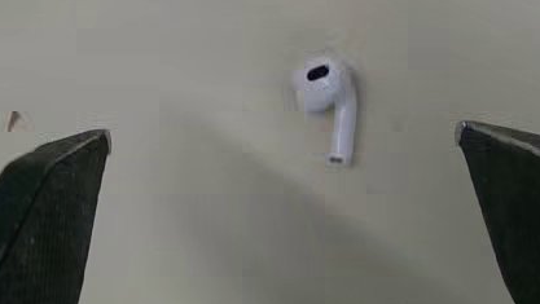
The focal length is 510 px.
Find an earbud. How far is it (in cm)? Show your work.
Position in the image: (324, 83)
Edges: (317, 57), (344, 164)
Span in pixels = √((344 - 317)² + (164 - 57)²) = 110 px
Physical span ≈ 3.4 cm
Distance from the camera = focal length · physical span / span in pixels = 510 · 3.4 / 110 = 15.8 cm
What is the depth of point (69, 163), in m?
0.082
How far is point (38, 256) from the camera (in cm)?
6.8
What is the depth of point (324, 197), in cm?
15.0
